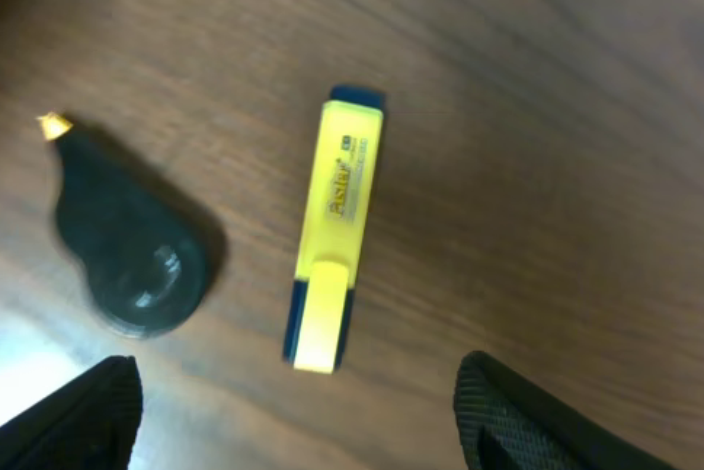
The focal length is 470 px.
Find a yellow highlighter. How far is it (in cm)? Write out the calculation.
Location: (351, 117)
Edges: (310, 370), (357, 88)
Apparent size = √((357 - 310)² + (370 - 88)²) = 286 px
True size ≈ 11.9 cm
Depth = focal length · true size / apparent size = 470 · 11.9 / 286 = 19.6 cm
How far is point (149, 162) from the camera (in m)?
0.20
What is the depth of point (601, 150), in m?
0.22
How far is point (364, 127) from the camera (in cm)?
19.6
